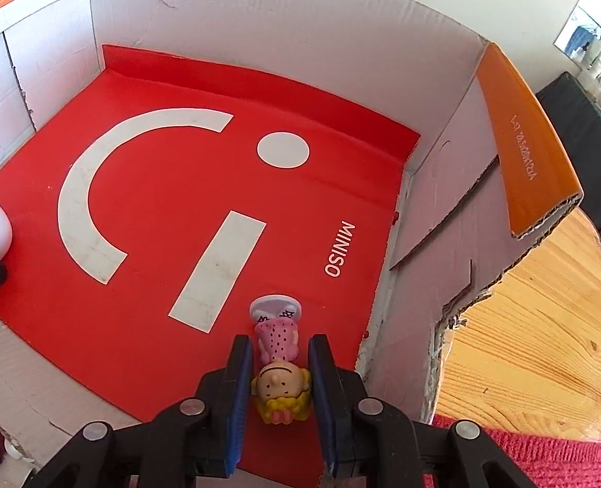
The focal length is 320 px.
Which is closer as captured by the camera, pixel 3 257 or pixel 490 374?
pixel 3 257

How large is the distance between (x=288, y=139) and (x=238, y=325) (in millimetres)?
122

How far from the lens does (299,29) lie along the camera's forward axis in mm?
160

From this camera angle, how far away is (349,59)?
0.165m

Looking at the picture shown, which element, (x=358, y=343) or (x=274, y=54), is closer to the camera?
(x=358, y=343)

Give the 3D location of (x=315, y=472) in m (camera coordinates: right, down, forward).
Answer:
(0.007, 0.089, 0.102)

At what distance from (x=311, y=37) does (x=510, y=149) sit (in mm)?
134

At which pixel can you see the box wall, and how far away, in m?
(280, 9), 0.152 m

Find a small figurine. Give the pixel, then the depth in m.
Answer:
[280,378], 0.099 m

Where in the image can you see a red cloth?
(560,473)

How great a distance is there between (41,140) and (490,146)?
26.4cm

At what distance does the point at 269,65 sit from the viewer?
0.184 m

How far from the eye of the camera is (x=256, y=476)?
0.316ft

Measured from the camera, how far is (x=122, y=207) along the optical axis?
15.1cm

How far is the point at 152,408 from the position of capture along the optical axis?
105 millimetres

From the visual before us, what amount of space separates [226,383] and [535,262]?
24.8 cm

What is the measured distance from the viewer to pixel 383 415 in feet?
0.227

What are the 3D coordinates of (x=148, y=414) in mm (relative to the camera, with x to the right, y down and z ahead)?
(-59, 67, 103)

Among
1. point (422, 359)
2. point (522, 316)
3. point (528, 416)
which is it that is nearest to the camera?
point (422, 359)

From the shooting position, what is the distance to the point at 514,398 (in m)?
0.148
